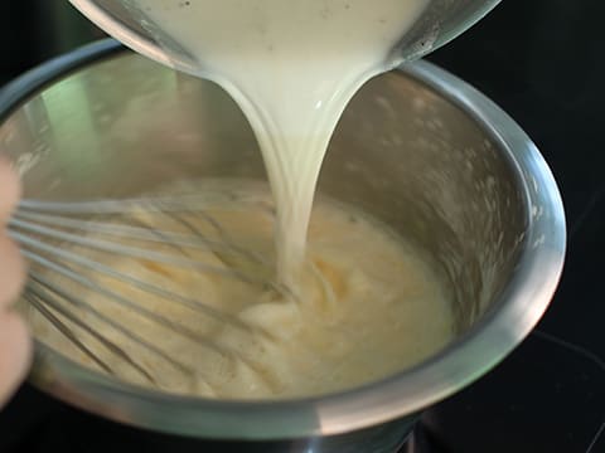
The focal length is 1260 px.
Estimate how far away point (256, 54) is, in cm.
44.6
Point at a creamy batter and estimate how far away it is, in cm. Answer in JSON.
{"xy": [281, 329], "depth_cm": 48.0}
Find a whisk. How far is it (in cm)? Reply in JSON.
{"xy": [158, 254], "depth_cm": 49.0}
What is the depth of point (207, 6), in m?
0.438
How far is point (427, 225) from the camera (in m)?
0.518
